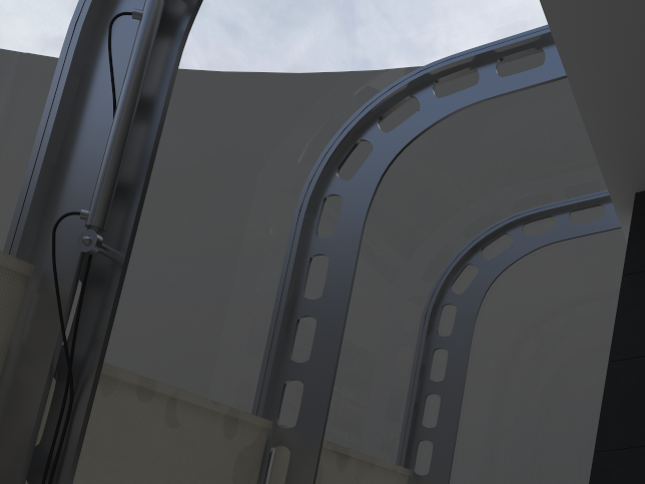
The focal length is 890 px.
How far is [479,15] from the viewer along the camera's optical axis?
382 cm

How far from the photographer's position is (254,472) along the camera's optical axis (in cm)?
377

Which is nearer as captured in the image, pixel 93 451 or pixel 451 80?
pixel 93 451

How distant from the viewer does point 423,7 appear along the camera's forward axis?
3.75 metres

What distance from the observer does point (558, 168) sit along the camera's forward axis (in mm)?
5192

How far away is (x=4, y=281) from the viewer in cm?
247

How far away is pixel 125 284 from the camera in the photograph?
10.0ft

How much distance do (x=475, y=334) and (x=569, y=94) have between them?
5.95 feet

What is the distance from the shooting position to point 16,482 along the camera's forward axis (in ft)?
7.74

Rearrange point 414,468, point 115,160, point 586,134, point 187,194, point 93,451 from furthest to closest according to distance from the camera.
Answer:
point 414,468, point 586,134, point 187,194, point 93,451, point 115,160

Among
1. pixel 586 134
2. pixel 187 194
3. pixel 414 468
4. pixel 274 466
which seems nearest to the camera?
pixel 187 194

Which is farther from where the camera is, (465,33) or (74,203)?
(465,33)

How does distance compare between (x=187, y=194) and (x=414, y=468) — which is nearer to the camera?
(x=187, y=194)

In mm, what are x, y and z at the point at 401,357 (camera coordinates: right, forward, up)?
(479, 5413, -704)

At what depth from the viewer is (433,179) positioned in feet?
16.3

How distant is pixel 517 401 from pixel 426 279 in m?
0.93

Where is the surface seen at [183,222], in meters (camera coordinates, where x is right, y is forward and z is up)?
(-0.52, 3.35, 0.07)

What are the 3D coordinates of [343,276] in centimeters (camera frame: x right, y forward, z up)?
(9, 402, -15)

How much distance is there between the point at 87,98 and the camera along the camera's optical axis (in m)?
2.74

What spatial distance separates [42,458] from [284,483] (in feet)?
5.04

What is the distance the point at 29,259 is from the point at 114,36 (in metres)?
0.74

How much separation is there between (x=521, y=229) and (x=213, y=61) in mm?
2965

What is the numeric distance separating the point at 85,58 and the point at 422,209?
2.72 m
